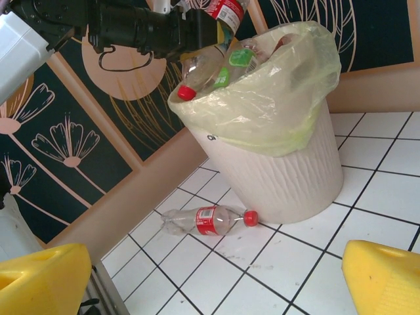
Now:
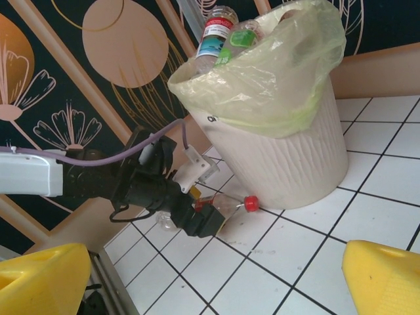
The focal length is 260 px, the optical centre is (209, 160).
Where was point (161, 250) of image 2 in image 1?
[159, 263]
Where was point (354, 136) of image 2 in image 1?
[348, 151]
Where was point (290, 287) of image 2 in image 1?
[288, 303]
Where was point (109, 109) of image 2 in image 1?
[107, 121]
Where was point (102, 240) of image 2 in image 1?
[100, 252]
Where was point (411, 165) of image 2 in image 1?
[403, 181]
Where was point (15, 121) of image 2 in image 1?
[13, 134]
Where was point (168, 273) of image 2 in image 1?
[167, 287]
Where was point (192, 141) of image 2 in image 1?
[189, 152]
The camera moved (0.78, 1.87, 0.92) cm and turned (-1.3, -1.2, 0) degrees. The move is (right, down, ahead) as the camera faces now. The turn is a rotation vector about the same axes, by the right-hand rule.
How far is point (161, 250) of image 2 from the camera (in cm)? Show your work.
Same point in image 1: (159, 263)
Lens distortion: small
Without the rotation = (159, 263) rotated by (1.3, 1.2, 0) degrees = (165, 256)
Disparity in y = 256 - 250 = 6 px, too small to triangulate
Estimated depth ≈ 58.6 cm
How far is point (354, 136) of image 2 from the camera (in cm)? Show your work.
Same point in image 1: (348, 151)
Lens distortion: small
Without the rotation = (348, 151) rotated by (1.3, 1.2, 0) degrees = (355, 145)
Disparity in y = 145 - 136 = 9 px, too small to triangulate
Estimated depth ≈ 55.7 cm
